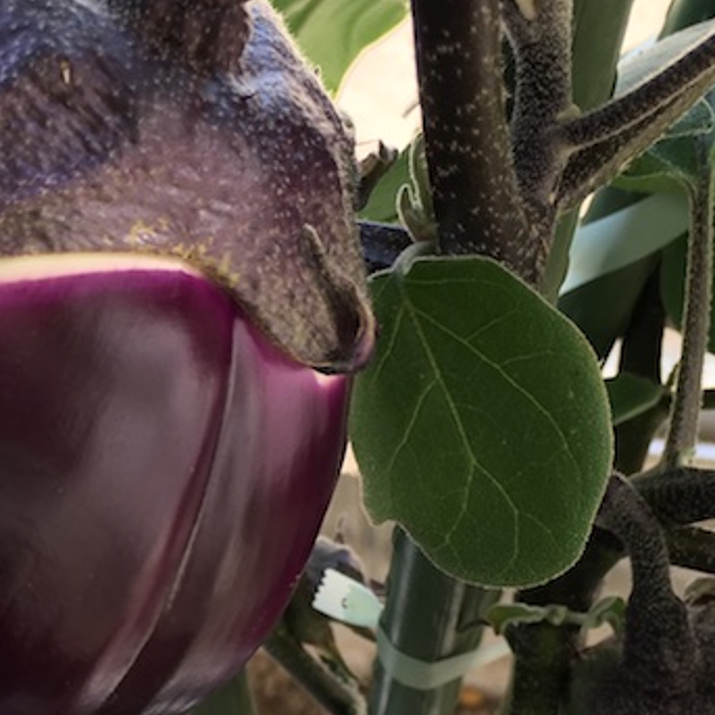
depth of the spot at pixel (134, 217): 27.5 cm
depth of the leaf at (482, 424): 33.5 cm
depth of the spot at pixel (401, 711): 46.8 cm
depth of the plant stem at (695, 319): 42.6 cm
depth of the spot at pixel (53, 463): 27.1 cm
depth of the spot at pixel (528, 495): 33.4 cm
